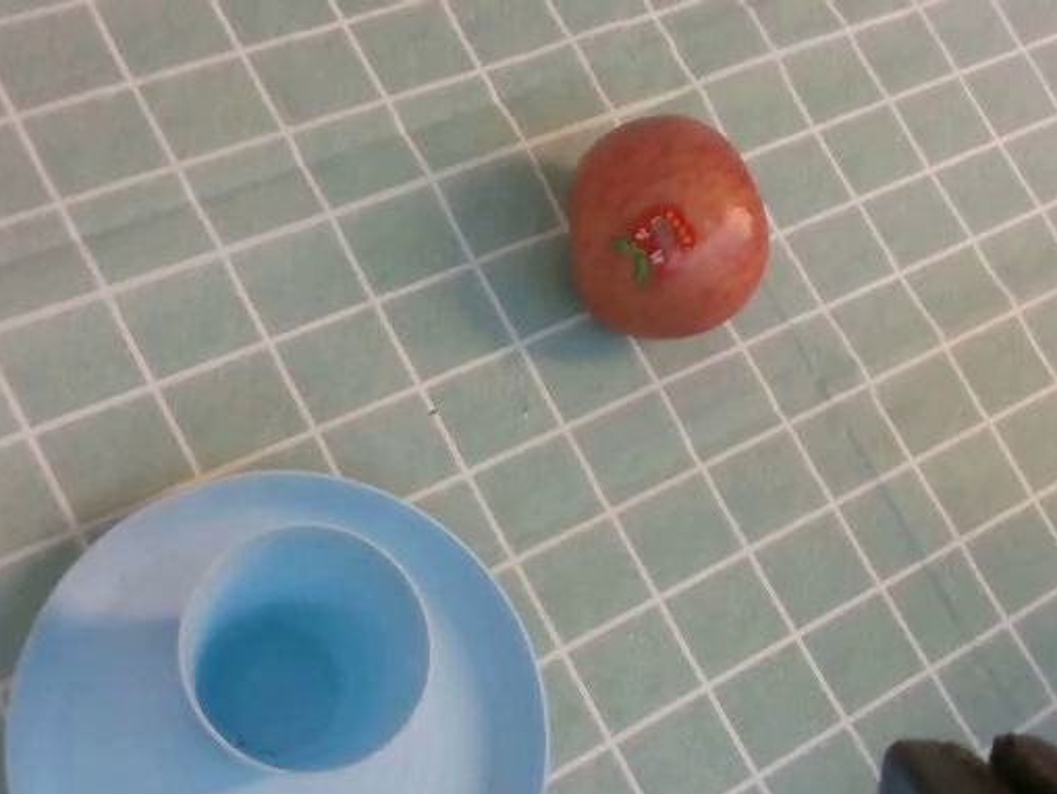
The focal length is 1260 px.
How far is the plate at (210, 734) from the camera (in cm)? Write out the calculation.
Real span ≈ 18.2 cm
Opposite edges: (5, 734), (547, 734)
Apparent span = 547 − 5 = 542 px
Depth = focal length × real span ÷ apparent span = 1260 × 18.2 ÷ 542 = 42.3 cm
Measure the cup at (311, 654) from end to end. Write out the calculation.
Real span ≈ 7.3 cm
Opposite edges: (224, 567), (392, 735)
Apparent span = √((392 − 224)² + (735 − 567)²) = 238 px
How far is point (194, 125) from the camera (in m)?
0.492
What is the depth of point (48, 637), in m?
0.418
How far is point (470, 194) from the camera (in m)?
0.519
